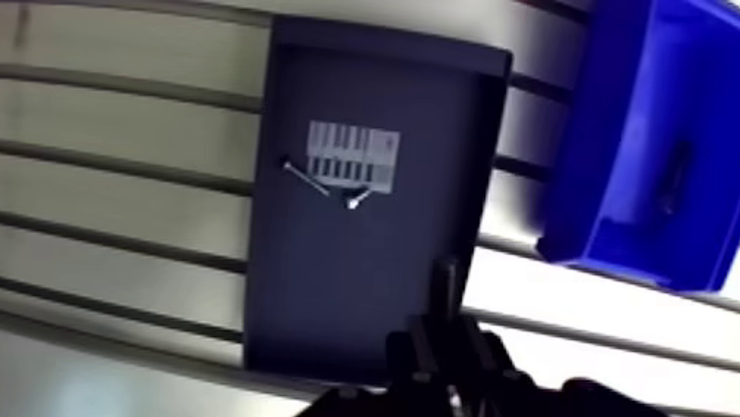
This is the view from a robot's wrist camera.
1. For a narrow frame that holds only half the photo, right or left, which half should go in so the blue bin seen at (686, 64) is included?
Right
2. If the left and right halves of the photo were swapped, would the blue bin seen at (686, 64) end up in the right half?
No
